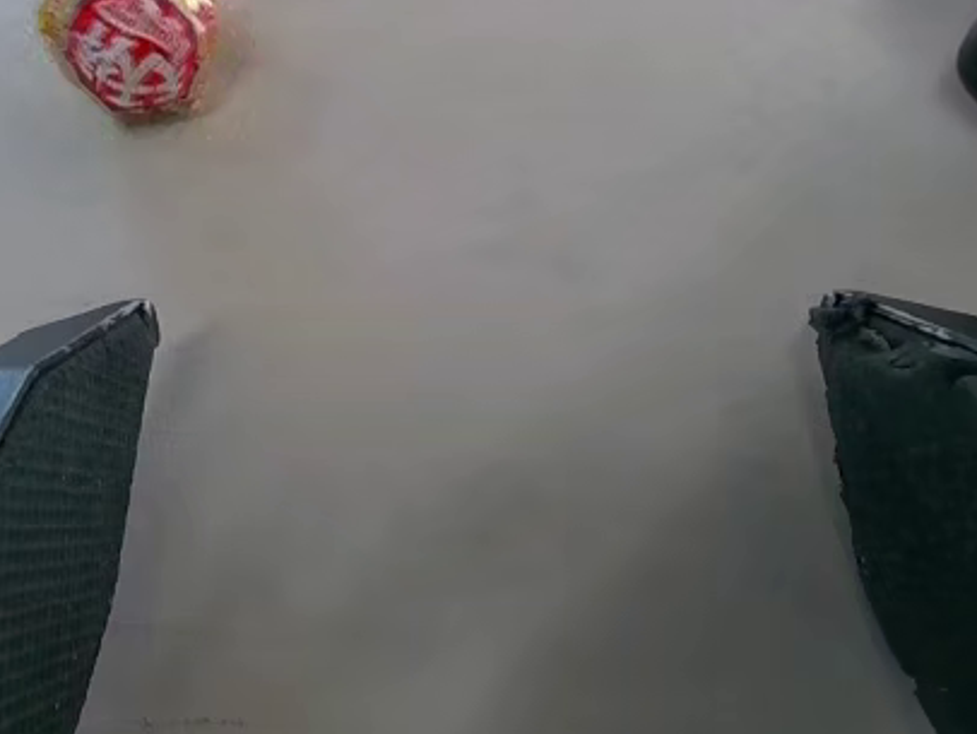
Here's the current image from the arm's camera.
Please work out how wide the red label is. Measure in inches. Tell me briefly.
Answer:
Probably around 0.8 inches.
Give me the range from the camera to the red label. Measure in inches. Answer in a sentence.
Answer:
It's 5.4 inches away.
